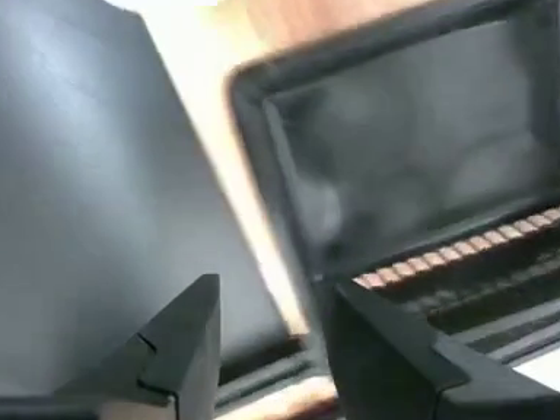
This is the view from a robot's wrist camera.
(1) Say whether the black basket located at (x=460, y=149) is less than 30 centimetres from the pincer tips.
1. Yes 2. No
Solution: 1
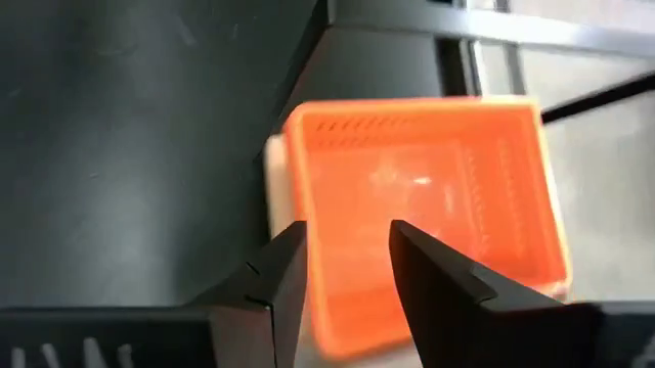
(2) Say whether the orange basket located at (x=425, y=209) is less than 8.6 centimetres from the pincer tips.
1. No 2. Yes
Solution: 1
